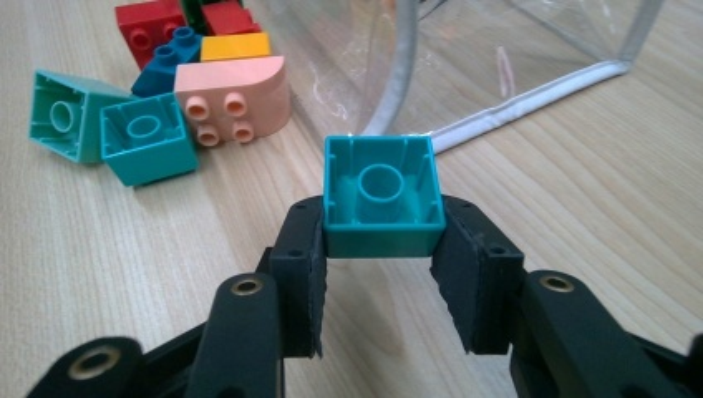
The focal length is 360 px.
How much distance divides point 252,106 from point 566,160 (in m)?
0.15

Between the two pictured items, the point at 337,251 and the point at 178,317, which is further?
the point at 178,317

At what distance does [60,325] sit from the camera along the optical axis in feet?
0.41

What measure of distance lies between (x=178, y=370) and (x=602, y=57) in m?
0.28

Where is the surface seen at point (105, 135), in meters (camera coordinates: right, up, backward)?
(-0.101, 0.027, -0.147)

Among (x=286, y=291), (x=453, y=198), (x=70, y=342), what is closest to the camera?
(x=286, y=291)

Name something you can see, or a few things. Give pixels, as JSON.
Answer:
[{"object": "teal brick", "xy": [382, 196]}]

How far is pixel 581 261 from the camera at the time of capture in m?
0.15

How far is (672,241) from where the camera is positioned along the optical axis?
153mm

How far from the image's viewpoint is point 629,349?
0.05 meters

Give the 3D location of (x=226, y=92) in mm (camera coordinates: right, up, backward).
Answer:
(-53, 46, -154)

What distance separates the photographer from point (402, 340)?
0.414 feet

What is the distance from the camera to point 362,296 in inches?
5.31

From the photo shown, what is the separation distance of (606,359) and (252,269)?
116 millimetres

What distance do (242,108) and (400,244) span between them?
103 millimetres

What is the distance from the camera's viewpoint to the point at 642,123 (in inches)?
7.68

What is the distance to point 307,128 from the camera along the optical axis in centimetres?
18.4

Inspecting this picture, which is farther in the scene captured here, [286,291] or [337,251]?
[337,251]
